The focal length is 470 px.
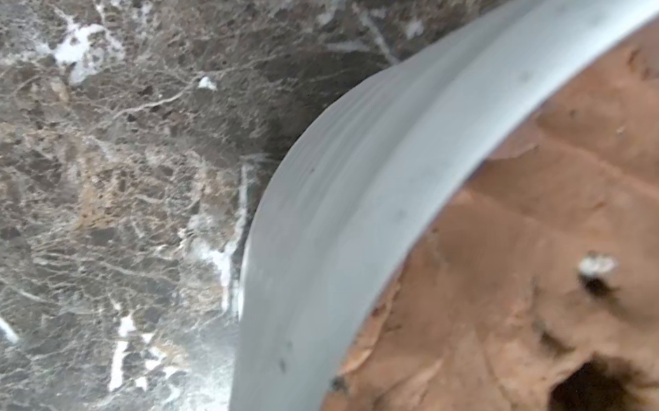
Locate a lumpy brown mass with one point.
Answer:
[644, 358]

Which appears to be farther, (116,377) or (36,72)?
(116,377)

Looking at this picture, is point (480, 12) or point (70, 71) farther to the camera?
point (480, 12)

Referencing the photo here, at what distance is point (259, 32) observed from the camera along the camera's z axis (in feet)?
0.718

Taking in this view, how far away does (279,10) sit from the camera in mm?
219

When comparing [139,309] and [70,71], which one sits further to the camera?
[139,309]

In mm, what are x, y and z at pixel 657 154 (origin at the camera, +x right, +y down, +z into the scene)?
(62, -10, 103)

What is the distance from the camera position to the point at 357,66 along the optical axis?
8.98 inches

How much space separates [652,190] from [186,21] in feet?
0.614

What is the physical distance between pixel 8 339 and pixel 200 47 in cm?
17.0

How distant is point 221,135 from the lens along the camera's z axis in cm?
22.3

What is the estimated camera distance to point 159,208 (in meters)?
0.223

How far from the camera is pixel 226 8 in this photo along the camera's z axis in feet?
0.705

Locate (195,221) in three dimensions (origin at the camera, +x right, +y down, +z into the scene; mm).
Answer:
(-67, 7, 227)

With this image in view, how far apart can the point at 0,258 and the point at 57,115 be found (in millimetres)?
74

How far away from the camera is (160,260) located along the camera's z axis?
22.7 cm

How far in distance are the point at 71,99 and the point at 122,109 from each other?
25 mm

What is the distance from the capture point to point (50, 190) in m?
0.214
